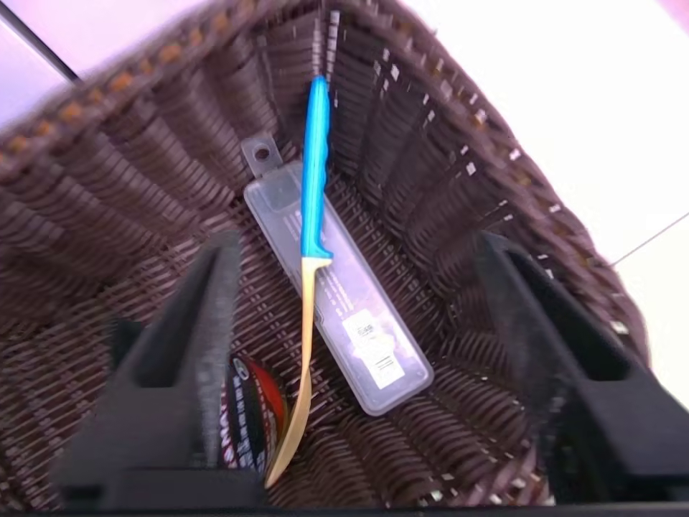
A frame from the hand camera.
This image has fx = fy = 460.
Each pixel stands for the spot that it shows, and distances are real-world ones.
d(the spot at pixel (77, 495), the spot at pixel (297, 178)): 7.3 inches
real distance the spot at pixel (632, 457) to the spot at pixel (52, 400): 10.1 inches
pixel of the dark basket: (44, 237)
blue-handled knife visible: True
